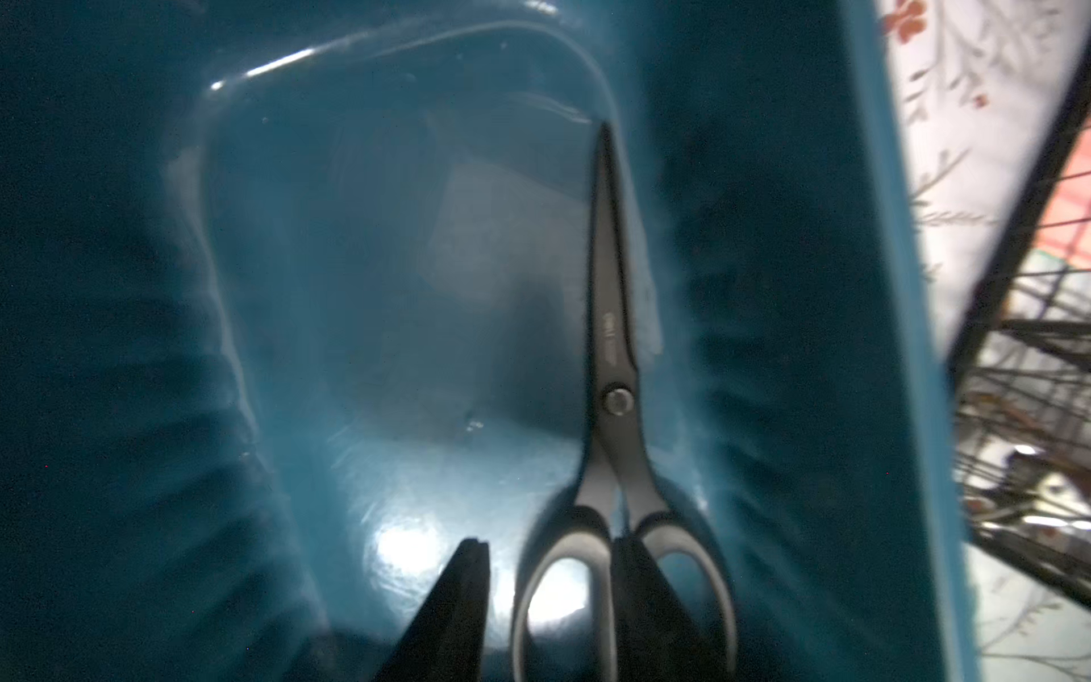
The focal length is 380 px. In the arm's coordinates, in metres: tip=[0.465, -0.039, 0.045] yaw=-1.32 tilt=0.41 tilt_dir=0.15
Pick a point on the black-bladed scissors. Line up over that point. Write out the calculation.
Black-bladed scissors: pixel (615, 465)
Going straight down, the gripper lands at: (541, 502)
Error right in the picture ≈ 0.023 m
Error up in the picture ≈ 0.014 m
Picture right, in the arm's axes = (cos(yaw), sin(yaw)) = (cos(-1.32), sin(-1.32)) = (0.248, -0.969)
Picture up, in the arm's axes = (-sin(yaw), cos(yaw)) = (0.969, 0.248)
Move = error right × picture right + error up × picture up = 0.023 × (0.248, -0.969) + 0.014 × (0.969, 0.248) = (0.019, -0.019) m
Goal = tip + move = (0.465, -0.039) + (0.019, -0.019) = (0.484, -0.058) m
Length of the move = √(0.019² + (-0.019)²) = 0.027 m
Lined up already (within 0.02 m)? 0.027 ≥ 0.02, so no
